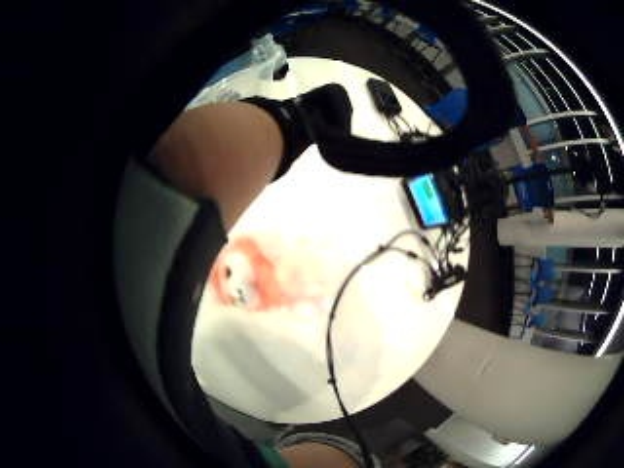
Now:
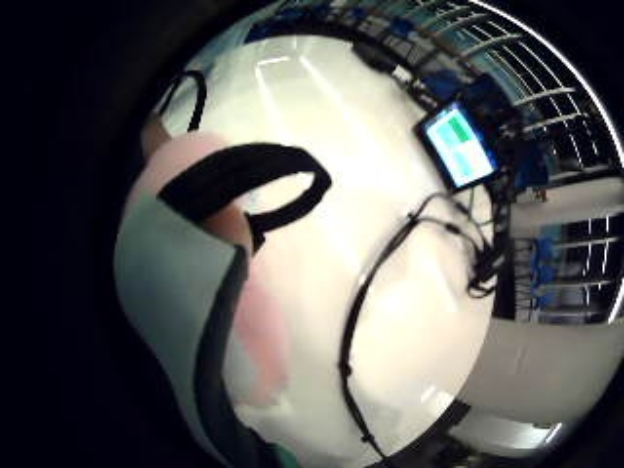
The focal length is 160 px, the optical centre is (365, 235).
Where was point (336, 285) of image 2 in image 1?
[332, 281]
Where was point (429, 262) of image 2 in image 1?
[391, 275]
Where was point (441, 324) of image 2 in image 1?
[396, 316]
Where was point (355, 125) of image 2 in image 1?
[354, 183]
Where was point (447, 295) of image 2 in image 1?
[408, 299]
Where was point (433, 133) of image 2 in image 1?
[412, 187]
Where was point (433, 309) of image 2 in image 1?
[390, 304]
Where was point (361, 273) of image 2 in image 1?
[346, 277]
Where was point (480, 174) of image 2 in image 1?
[438, 221]
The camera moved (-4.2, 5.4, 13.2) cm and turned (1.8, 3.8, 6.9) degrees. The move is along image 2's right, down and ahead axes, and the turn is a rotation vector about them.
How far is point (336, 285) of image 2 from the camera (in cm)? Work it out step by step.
Match in image 1: (332, 281)
Lens distortion: small
With the camera's turn undone = (332, 281) rotated by (-1.8, -3.8, -6.9) degrees = (327, 292)
Shift in x = 327 − 336 = -9 px, too small to triangulate
Estimated depth ≈ 13.7 cm
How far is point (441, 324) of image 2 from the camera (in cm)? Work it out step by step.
Match in image 1: (396, 316)
Lens distortion: too large to triangulate
Estimated depth ≈ 19.4 cm
